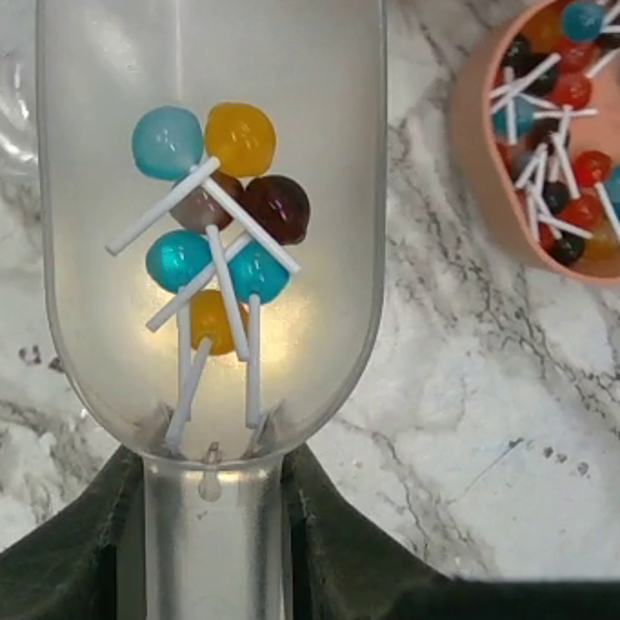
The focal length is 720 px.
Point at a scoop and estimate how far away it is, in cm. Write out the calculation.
Location: (195, 17)
Endpoints: (60, 353), (368, 353)
Span in pixels = 368 - 60 = 308 px
True span ≈ 5.0 cm
Distance = focal length · true span / span in pixels = 720 · 5.0 / 308 = 11.7 cm
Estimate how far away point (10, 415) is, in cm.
28.6
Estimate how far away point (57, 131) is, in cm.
10.8
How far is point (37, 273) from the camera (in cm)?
27.4
